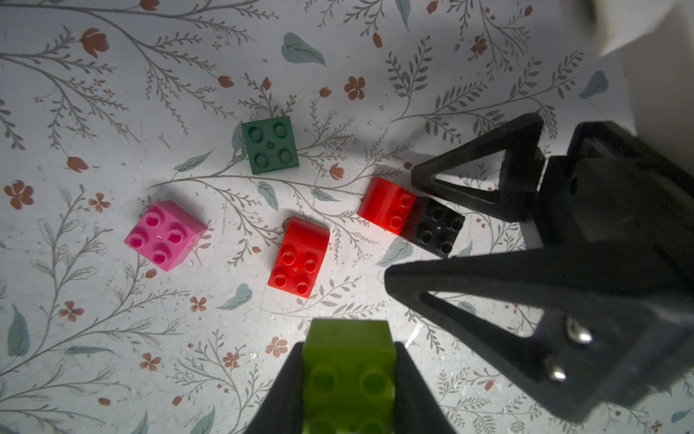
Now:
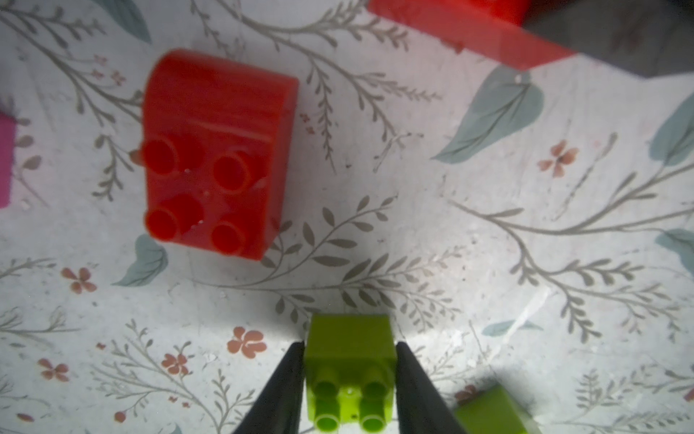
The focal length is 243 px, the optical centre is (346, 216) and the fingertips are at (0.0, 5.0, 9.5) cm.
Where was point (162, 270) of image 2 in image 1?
[246, 302]
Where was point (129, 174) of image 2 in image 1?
[249, 256]
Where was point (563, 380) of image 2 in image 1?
[431, 376]
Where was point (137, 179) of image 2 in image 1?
[252, 258]
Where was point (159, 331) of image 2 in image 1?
[230, 337]
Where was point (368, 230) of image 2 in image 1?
[347, 290]
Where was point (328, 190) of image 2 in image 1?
[333, 272]
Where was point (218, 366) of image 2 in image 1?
[256, 362]
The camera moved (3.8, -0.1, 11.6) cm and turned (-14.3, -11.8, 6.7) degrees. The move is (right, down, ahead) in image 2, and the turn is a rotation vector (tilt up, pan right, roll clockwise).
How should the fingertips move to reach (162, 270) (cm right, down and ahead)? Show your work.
In image 1: (246, 302)
Lens distortion: small
Without the rotation = (246, 302) rotated by (14.3, 11.8, -6.7) degrees = (311, 242)
Parallax in x = 311 − 162 = 149 px
Pixels from centre = 311 − 346 = -35 px
Depth = (focal length × move right − pixels from centre × move ahead) ÷ parallax = (243 × 3.8 − (-35) × 11.6) ÷ 149 = (923.4 − (-406)) ÷ 149 = 1329.4 ÷ 149 = 8.9 cm
Right of the camera = (x − centre x) × depth ÷ focal length = (162 − 346) × 8.9 ÷ 243 = -6.7 cm
Down from the camera = (y − centre y) × depth ÷ focal length = (270 − 216) × 8.9 ÷ 243 = 2.0 cm
From the fingertips = (right, down, depth) − fingertips = (-6.7, 2.0, 8.9) − (0.0, 5.0, 9.5) = (-6.7, -3.0, -0.6) cm
Is that point where the fingertips would close? no
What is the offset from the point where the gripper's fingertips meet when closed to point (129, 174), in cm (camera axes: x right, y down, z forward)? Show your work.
In image 1: (249, 256)
Lens distortion: small
Without the rotation = (249, 256) rotated by (14.3, 11.8, -6.7) degrees = (306, 202)
Parallax in x = 306 − 129 = 177 px
Pixels from centre = 306 − 346 = -40 px
Depth = (focal length × move right − pixels from centre × move ahead) ÷ parallax = (243 × 3.8 − (-40) × 11.6) ÷ 177 = (923.4 − (-464)) ÷ 177 = 1387.4 ÷ 177 = 7.8 cm
Right of the camera = (x − centre x) × depth ÷ focal length = (129 − 346) × 7.8 ÷ 243 = -7.0 cm
Down from the camera = (y − centre y) × depth ÷ focal length = (174 − 216) × 7.8 ÷ 243 = -1.3 cm
From the fingertips = (right, down, depth) − fingertips = (-7.0, -1.3, 7.8) − (0.0, 5.0, 9.5) = (-7.0, -6.3, -1.7) cm
Is that point where the fingertips would close? no
